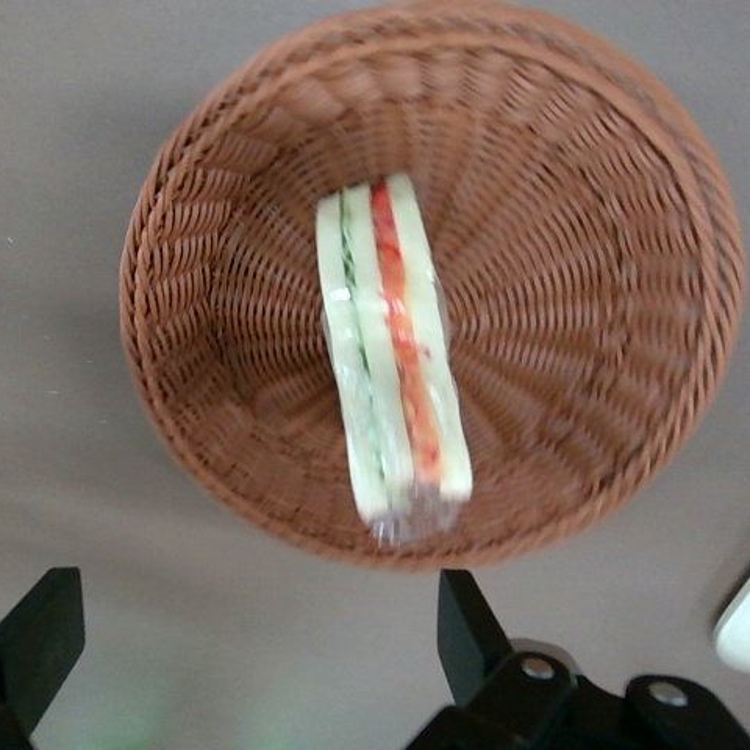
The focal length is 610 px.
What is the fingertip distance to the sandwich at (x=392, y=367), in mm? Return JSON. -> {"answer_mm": 119}
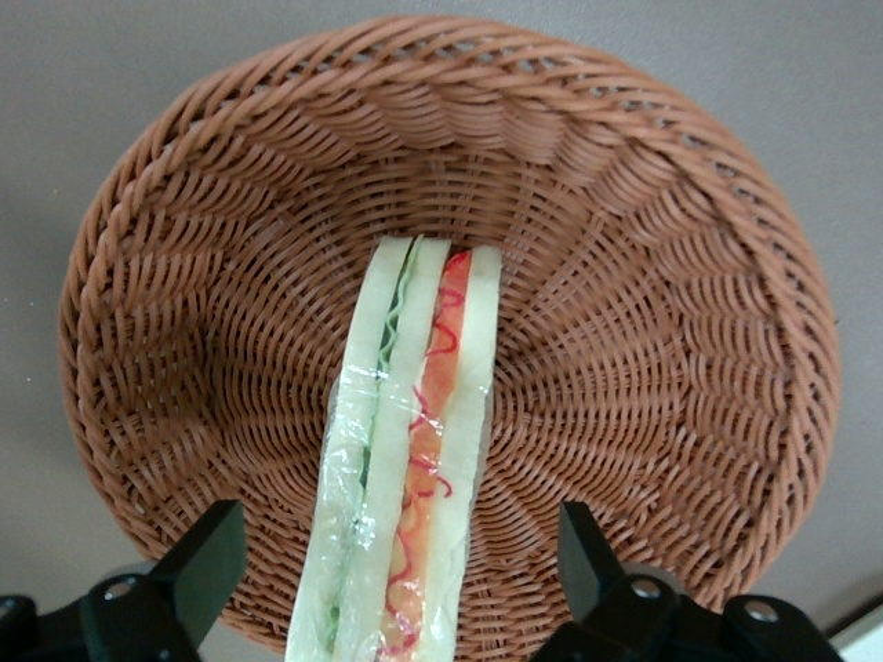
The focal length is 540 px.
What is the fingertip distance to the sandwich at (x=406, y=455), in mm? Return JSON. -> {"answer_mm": 16}
